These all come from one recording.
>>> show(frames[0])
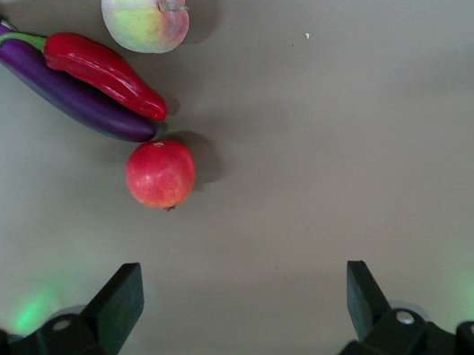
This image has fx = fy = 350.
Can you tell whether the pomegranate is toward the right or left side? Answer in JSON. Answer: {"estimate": "left"}
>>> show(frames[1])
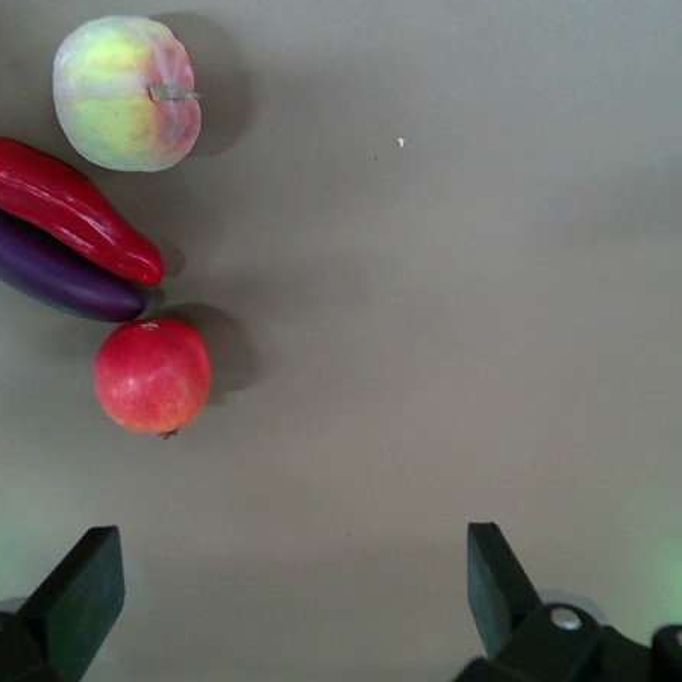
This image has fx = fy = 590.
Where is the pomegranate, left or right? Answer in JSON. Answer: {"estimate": "left"}
